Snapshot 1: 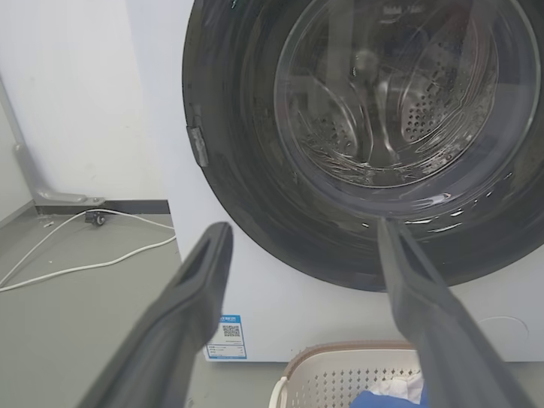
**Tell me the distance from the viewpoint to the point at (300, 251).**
48.6 cm

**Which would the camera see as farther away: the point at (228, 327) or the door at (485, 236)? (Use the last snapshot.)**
the point at (228, 327)

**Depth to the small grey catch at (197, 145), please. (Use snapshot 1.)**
43.1 cm

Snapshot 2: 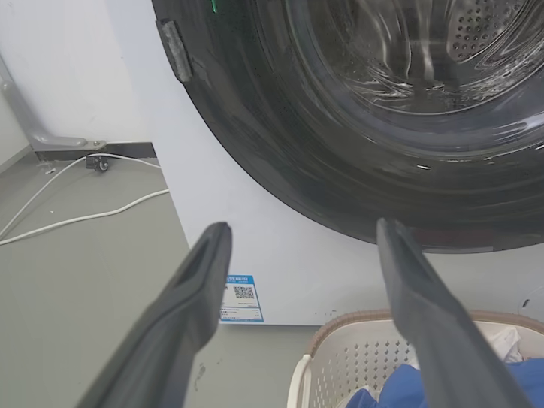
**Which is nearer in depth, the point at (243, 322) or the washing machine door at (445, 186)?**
the washing machine door at (445, 186)

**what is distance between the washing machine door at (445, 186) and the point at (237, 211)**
23.0 cm

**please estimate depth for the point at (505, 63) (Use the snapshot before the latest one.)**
39.0 cm

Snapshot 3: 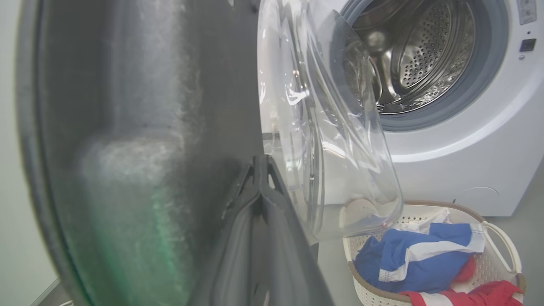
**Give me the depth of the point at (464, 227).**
45.7 cm

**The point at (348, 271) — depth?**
54.5 cm

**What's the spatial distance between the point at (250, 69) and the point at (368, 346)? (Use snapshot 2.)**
34.5 cm

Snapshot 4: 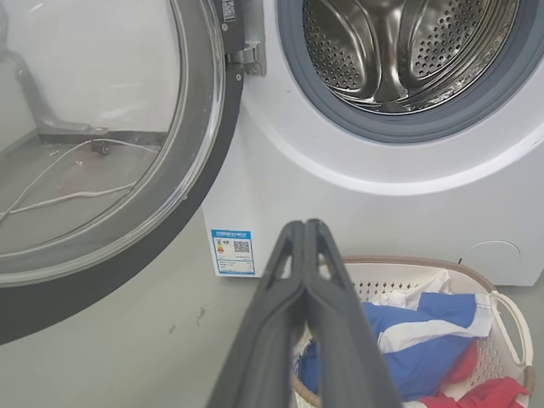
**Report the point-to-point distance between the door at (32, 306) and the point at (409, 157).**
48.4 cm

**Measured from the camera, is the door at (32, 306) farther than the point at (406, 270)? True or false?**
false

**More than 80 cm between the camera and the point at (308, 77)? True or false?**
false

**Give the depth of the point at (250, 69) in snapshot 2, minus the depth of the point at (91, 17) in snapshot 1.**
-66.7 cm

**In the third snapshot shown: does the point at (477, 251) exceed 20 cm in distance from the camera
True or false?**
true

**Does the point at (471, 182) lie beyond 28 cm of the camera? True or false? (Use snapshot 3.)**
true

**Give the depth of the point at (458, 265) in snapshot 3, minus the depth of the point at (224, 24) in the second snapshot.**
11.8 cm

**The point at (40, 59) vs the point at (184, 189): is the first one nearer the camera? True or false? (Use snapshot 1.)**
false

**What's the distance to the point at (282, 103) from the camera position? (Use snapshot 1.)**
45.0 cm

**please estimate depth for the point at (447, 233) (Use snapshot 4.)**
58.4 cm

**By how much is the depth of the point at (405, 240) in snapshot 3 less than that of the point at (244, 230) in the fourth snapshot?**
16.3 cm

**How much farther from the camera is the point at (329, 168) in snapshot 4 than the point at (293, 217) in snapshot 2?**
13.3 cm

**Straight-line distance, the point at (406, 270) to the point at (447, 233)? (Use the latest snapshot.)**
10.2 cm

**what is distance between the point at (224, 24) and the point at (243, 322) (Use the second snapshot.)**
43.2 cm

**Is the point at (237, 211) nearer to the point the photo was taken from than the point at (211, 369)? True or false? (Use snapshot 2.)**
true

